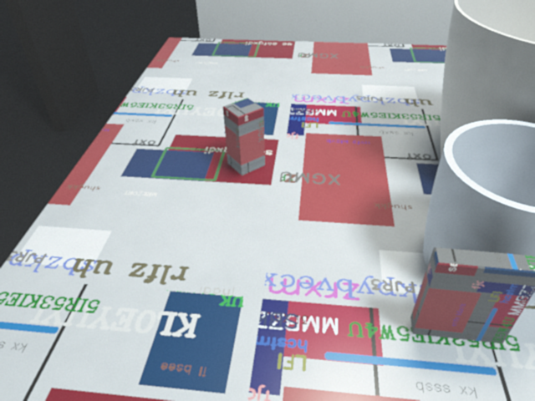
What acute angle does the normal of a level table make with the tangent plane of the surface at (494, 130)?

0 degrees

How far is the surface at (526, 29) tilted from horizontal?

82 degrees

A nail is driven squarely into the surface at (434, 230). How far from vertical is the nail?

86 degrees

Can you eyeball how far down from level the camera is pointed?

41 degrees

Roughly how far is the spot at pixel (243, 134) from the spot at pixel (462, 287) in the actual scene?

8.2 in

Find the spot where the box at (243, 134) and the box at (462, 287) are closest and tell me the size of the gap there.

7.4 in

